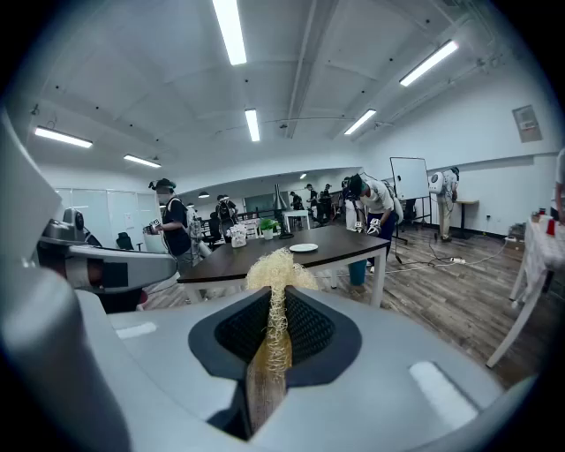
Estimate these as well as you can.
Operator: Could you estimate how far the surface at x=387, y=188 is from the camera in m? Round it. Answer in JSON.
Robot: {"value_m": 1.3}
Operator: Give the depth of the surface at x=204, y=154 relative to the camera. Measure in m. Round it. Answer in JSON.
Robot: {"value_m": 3.7}
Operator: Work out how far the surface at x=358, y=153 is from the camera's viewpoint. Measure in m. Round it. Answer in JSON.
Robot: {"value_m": 4.2}
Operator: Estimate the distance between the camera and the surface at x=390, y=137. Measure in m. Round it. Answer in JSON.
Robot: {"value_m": 2.8}
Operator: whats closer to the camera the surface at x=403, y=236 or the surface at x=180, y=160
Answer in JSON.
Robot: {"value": "surface at x=403, y=236"}
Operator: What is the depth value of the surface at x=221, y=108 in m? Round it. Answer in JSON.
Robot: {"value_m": 2.4}
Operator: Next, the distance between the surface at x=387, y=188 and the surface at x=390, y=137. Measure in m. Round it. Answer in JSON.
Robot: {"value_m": 3.1}
